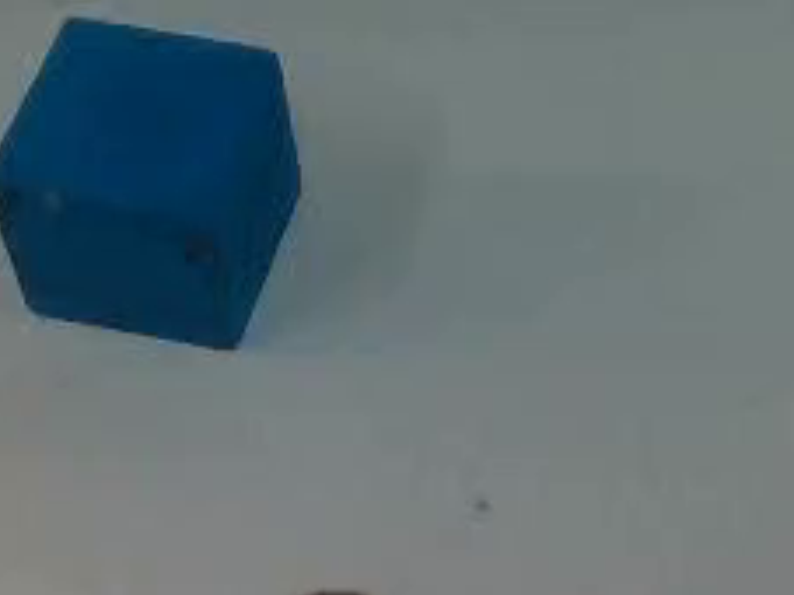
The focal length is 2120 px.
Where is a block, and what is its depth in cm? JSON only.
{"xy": [148, 183], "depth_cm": 44.0}
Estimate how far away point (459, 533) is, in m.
0.443
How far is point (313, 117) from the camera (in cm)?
51.5
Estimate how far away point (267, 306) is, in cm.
48.1
